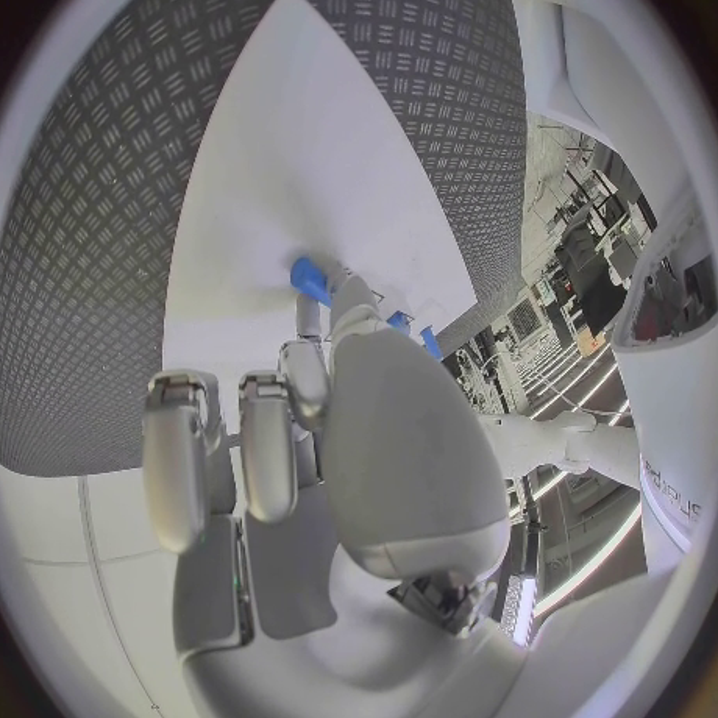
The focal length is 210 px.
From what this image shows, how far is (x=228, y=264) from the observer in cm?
9.1

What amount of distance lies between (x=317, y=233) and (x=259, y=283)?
4.1 cm

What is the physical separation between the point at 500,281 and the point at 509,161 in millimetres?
255

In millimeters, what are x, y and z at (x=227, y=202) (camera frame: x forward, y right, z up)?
(68, -55, 52)

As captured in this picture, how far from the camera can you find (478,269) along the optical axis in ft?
0.78

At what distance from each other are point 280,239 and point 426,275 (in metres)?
0.14

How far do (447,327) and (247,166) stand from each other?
0.37 m

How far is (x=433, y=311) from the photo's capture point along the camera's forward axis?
264mm

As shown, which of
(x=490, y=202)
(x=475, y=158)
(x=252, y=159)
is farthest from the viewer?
(x=490, y=202)

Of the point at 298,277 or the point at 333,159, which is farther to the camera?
the point at 298,277

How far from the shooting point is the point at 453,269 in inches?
7.97

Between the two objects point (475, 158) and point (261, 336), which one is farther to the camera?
point (261, 336)

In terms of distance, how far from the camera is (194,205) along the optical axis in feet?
0.20

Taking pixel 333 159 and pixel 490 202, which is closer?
pixel 333 159

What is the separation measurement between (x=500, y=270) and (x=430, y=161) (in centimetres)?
25.7

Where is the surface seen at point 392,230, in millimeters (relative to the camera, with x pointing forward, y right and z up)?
(125, 22, 66)

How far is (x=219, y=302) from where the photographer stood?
10.5 cm

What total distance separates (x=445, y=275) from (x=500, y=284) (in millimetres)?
216

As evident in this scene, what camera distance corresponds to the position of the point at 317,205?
90mm

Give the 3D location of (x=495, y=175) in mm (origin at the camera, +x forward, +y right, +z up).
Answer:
(115, 103, 109)

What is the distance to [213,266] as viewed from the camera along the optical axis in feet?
0.28

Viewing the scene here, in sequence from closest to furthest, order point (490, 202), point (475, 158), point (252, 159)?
point (252, 159) < point (475, 158) < point (490, 202)

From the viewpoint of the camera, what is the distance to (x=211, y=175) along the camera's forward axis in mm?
56
